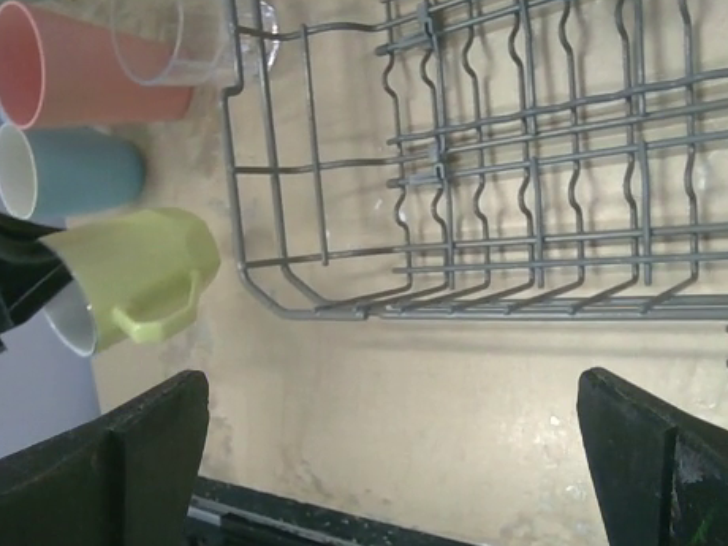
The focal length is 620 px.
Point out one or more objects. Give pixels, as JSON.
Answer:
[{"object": "tiny clear glass", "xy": [173, 37]}]

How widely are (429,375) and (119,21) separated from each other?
0.45m

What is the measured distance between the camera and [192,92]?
0.55 meters

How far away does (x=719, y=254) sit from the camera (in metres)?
0.29

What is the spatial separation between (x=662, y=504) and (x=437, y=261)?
31.2cm

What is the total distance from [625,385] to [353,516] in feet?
1.36

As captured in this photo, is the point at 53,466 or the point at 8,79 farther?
the point at 8,79

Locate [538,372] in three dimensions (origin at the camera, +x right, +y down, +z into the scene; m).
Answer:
(0.106, 0.061, 0.369)

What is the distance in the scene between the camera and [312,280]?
48.4 centimetres

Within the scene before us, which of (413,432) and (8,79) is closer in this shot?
(413,432)

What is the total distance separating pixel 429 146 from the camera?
0.40 metres

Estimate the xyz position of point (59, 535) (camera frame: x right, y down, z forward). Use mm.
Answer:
(-42, 36, 84)

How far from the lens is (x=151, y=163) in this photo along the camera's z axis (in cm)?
60.6

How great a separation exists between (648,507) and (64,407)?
767mm

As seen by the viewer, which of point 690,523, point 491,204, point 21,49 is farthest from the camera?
point 21,49

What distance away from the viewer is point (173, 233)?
0.44 metres

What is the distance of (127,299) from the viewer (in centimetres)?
40.5

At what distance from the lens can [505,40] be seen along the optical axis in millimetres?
357
